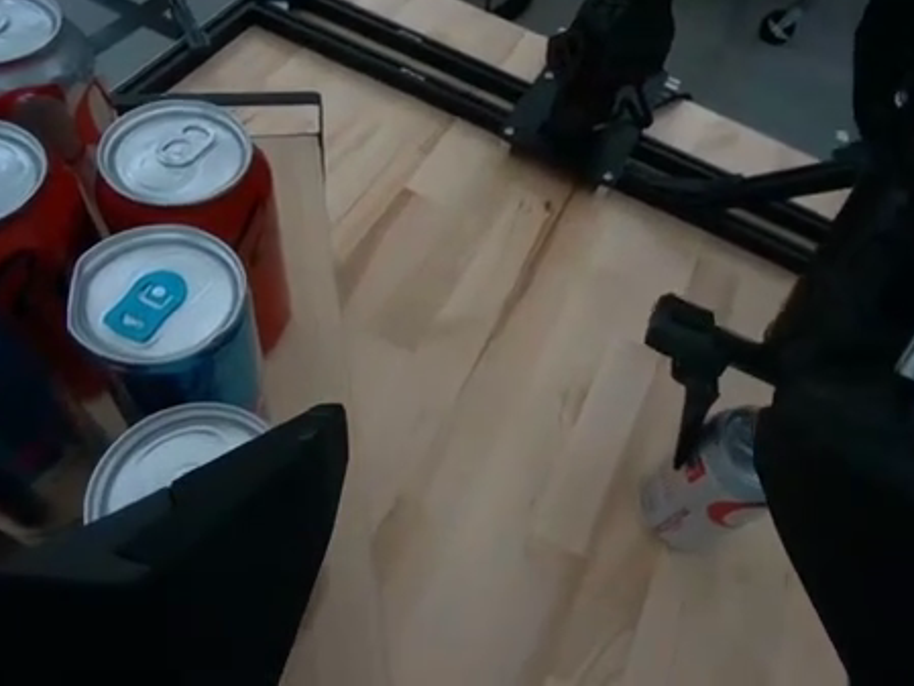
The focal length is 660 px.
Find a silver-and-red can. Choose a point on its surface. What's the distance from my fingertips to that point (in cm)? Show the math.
Where the fingertips would meet: pixel (558, 440), depth ≈ 11.0 cm
Silver-and-red can: pixel (703, 495), depth ≈ 41.4 cm
Ahead = object depth - fingertip depth = 41.4 - 11.0 = 30.4 cm
Right of the fingertips ≈ 12.0 cm
Down from the fingertips ≈ 8.8 cm
Straight-line distance = √(ahead² + right² + down²) = √(30.4² + 12.0² + 8.8²) = 33.8 cm
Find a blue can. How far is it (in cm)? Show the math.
Location: (159, 306)
Opposite edges: (152, 226), (170, 406)
Span in pixels = √((170 - 152)² + (406 - 226)²) = 181 px
Physical span ≈ 5.9 cm
Distance from the camera = focal length · physical span / span in pixels = 660 · 5.9 / 181 = 21.5 cm
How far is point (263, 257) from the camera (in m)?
0.282
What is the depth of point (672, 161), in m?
0.690
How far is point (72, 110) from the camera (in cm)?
28.0
